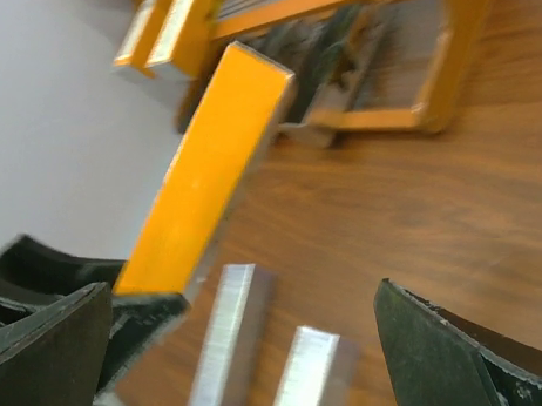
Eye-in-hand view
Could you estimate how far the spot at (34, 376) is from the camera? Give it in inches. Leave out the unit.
3.6
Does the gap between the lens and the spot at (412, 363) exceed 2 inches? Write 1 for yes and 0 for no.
1
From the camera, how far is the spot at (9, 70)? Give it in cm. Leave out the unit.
66.2
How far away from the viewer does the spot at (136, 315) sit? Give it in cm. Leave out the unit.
27.8
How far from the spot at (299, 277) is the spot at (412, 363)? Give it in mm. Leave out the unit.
393
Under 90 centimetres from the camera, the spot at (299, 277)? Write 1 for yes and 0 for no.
1
